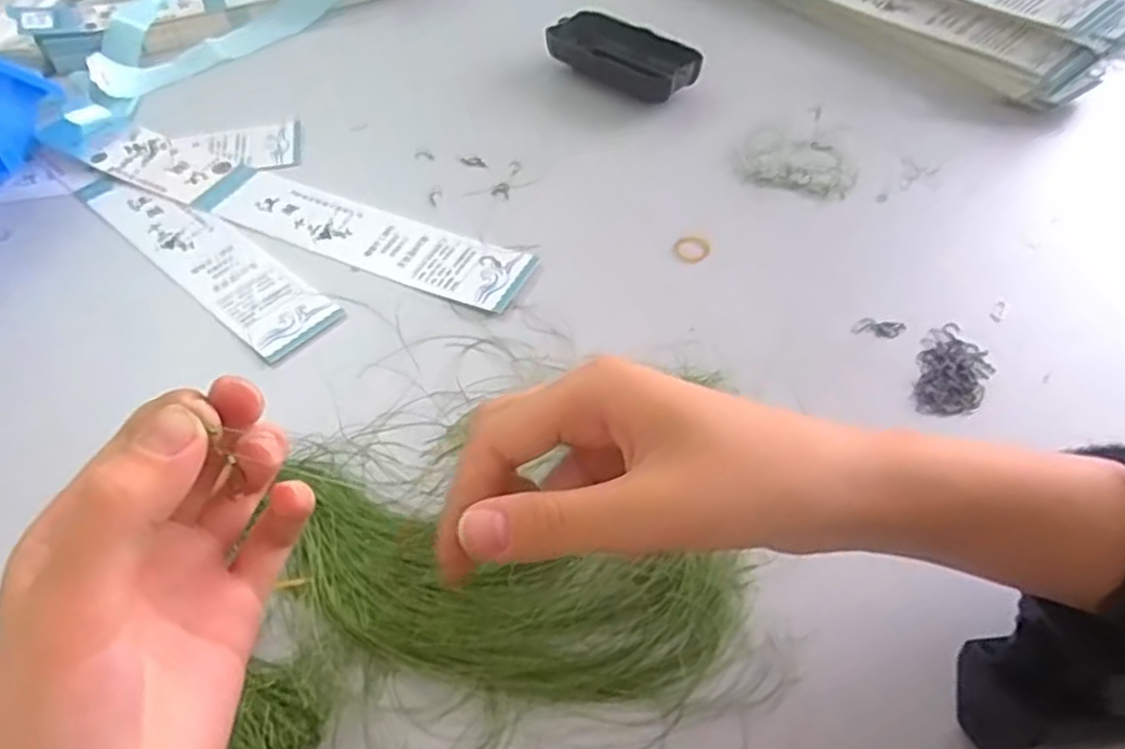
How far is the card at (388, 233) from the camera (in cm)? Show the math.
Endpoints: (210, 192), (521, 288)
Actual span ≈ 18.8 cm
Span in pixels = sqrt((521 - 210)^2 + (288 - 192)^2) = 325 px
Focal length ≈ 760 px
Depth = focal length * actual span / span in pixels = 760 * 18.8 / 325 = 44.0 cm
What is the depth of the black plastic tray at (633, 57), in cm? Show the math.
Endpoints: (550, 26), (692, 84)
Actual span ≈ 10.8 cm
Span in pixels = sqrt((692 - 550)^2 + (84 - 26)^2) = 153 px
Depth = focal length * actual span / span in pixels = 760 * 10.8 / 153 = 53.6 cm
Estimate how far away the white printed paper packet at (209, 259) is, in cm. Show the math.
Endpoints: (105, 178), (299, 346)
Actual span ≈ 14.7 cm
Span in pixels = sqrt((299 - 105)^2 + (346 - 178)^2) = 257 px
Depth = focal length * actual span / span in pixels = 760 * 14.7 / 257 = 43.5 cm
